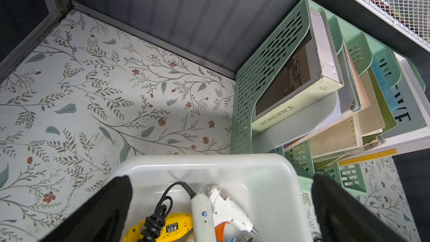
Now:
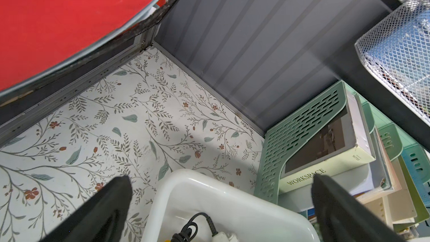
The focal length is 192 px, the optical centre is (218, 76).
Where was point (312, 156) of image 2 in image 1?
[280, 94]
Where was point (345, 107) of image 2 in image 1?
[309, 31]
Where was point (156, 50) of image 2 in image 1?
[79, 14]
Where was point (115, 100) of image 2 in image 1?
[39, 94]
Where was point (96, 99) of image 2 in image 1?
[10, 101]
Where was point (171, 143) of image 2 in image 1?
[127, 120]
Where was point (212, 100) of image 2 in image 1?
[168, 57]
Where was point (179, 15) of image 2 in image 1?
out of view
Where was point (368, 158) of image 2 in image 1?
[336, 86]
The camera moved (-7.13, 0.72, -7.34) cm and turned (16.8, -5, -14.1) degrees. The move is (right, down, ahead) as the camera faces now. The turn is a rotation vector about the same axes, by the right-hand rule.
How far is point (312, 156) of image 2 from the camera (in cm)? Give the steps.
Same point in image 1: (280, 94)
Lens distortion: small, but non-square pixels can throw off triangulation
Depth by eye ~ 38.3 cm
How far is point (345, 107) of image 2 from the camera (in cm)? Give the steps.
Same point in image 1: (309, 31)
Lens distortion: small
Corrected for the turn = (309, 31) rotated by (-16.8, 5, 14.1) degrees = (331, 113)
Disparity in x = 331 - 345 = -14 px
Pixels from centre = 331 - 218 = 113 px
Depth = (focal length * move right - pixels from centre * move ahead) / disparity = (192 * (-7.13) - 113 * (-7.34)) / (-14) = (-1368.96 - (-829.42)) / (-14) = -539.54 / (-14) = 38.5 cm
